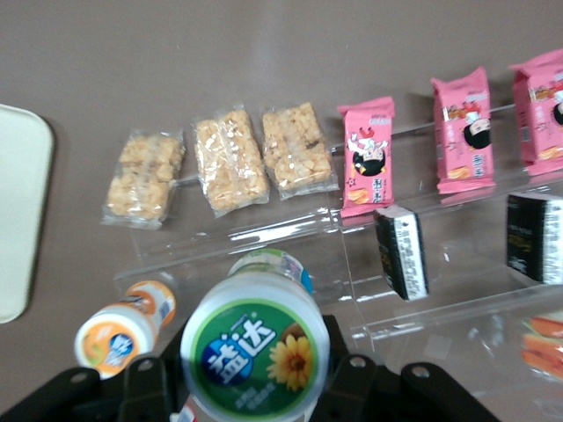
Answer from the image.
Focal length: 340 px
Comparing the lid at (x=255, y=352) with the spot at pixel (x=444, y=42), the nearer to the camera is the lid at (x=255, y=352).
